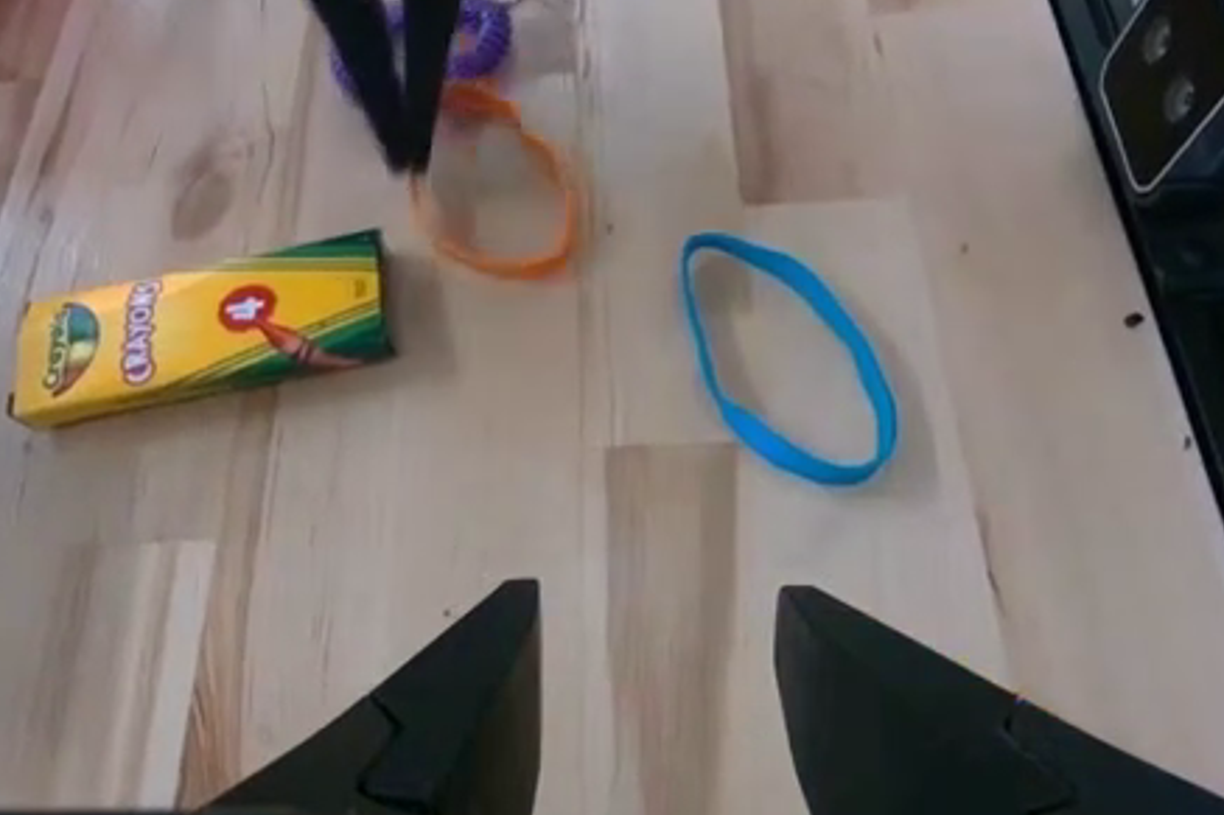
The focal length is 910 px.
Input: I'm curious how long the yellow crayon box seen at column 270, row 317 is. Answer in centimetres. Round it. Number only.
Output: 10
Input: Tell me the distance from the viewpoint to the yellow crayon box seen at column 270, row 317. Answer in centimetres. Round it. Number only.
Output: 23
